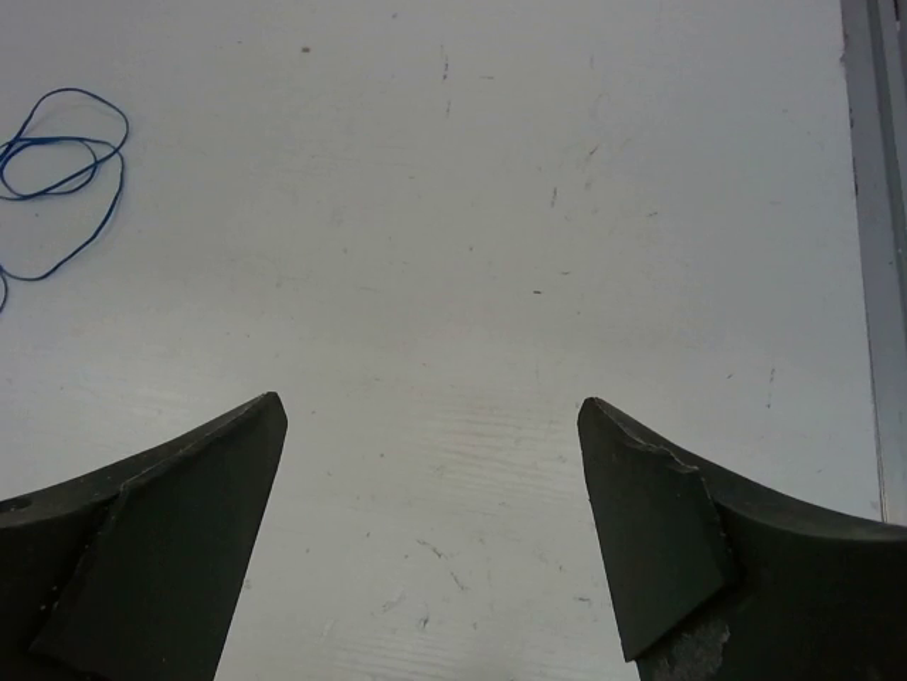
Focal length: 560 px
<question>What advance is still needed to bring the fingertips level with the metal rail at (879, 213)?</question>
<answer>Approx. 202 millimeters</answer>
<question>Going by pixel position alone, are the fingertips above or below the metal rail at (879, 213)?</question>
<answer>Below</answer>
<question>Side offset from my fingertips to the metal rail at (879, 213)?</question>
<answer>Right: 271 millimeters</answer>
